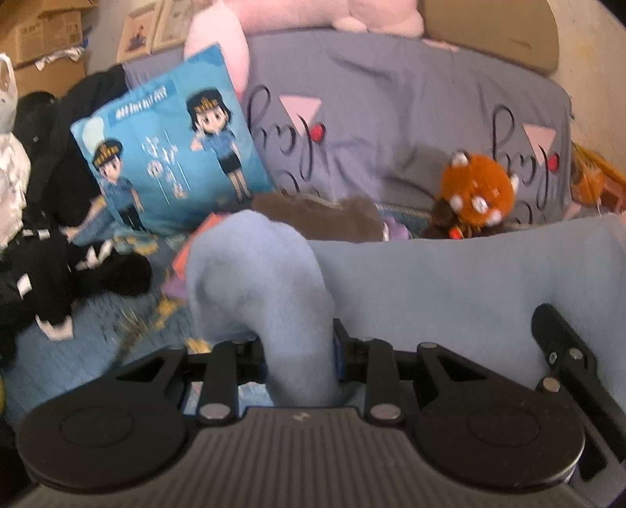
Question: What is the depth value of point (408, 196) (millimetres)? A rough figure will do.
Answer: 637 millimetres.

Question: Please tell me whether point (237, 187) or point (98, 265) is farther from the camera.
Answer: Point (237, 187).

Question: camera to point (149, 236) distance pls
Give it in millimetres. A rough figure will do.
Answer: 631 millimetres.

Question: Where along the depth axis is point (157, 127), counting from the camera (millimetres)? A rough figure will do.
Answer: 552 millimetres.

